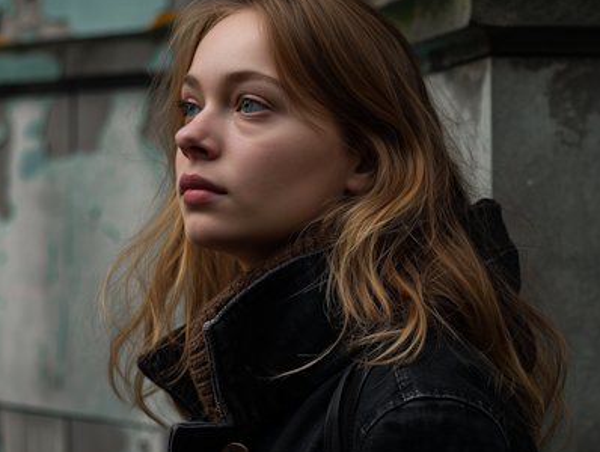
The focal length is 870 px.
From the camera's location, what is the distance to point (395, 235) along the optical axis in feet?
5.29

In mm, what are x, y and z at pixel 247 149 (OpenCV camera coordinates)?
(-95, -139, 1589)

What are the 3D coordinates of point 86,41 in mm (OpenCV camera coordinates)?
(-820, -709, 3329)

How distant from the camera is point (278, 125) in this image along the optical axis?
5.23 ft

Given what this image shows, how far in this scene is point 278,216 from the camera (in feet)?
5.27

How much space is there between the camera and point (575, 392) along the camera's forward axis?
2290mm

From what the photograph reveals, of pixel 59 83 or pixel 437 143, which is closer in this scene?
pixel 437 143

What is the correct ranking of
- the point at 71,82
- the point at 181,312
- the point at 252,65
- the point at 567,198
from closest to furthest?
the point at 252,65, the point at 567,198, the point at 181,312, the point at 71,82

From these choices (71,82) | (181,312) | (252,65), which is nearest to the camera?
(252,65)

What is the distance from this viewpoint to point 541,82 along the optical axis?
88.8 inches

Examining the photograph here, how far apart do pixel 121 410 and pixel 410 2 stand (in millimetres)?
1858

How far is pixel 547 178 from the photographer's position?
2.26 meters

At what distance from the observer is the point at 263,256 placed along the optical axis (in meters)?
1.71

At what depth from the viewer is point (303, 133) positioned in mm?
1601

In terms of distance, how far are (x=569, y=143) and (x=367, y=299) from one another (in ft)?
3.38

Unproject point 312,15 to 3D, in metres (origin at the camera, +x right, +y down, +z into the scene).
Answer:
(0.02, -0.39, 1.63)

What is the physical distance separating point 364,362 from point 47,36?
106 inches

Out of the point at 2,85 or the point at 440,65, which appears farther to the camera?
the point at 2,85

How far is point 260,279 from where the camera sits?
1.52 meters

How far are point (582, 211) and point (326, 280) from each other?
1018mm

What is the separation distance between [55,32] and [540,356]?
8.50ft

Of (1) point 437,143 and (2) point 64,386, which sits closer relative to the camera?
(1) point 437,143

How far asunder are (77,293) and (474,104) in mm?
1841
